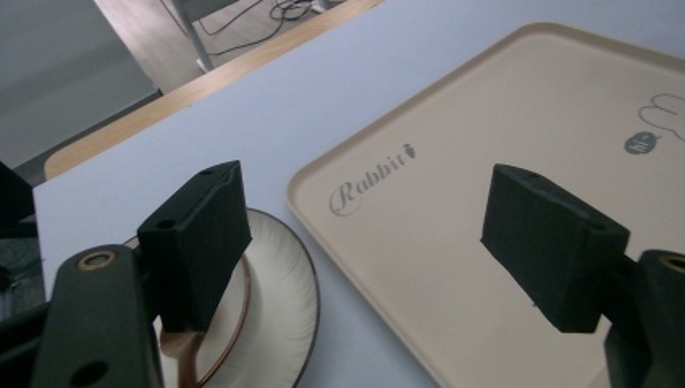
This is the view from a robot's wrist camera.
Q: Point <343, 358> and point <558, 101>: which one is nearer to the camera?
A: point <343, 358>
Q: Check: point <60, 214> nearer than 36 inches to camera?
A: yes
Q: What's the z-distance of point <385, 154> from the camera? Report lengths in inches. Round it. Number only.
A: 13
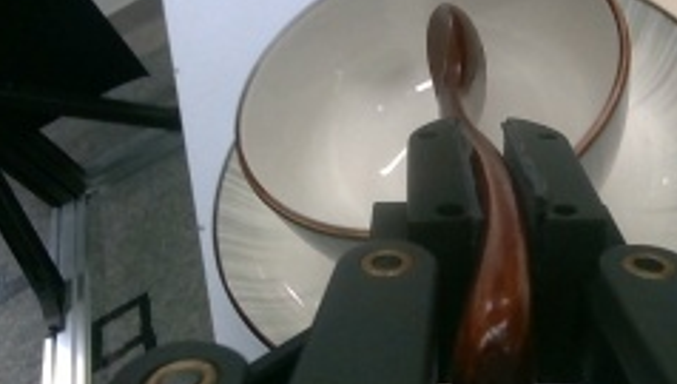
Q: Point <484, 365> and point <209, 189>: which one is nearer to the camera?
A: point <484, 365>
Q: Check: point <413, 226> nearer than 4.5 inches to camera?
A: yes
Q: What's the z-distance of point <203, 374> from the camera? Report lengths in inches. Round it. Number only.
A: 3
